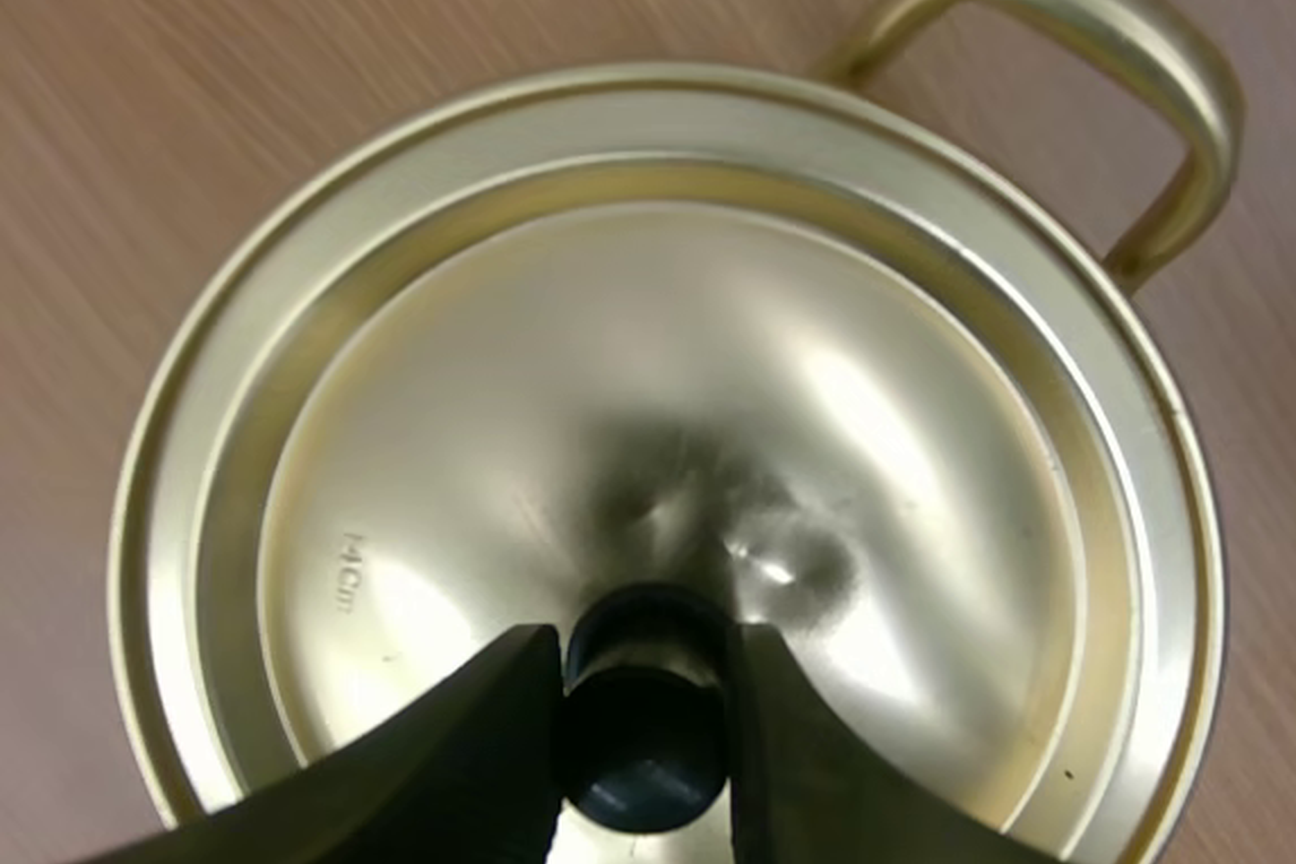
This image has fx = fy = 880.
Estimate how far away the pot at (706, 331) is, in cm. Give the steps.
Real size ≈ 15.4 cm
Opposite edges: (175, 343), (1188, 422)
Apparent size = √((1188 − 175)² + (422 − 343)²) = 1016 px
Distance from the camera = focal length × real size ÷ apparent size = 880 × 15.4 ÷ 1016 = 13.3 cm
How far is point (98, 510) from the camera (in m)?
0.211
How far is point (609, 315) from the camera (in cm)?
13.2
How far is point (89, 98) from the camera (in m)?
0.192
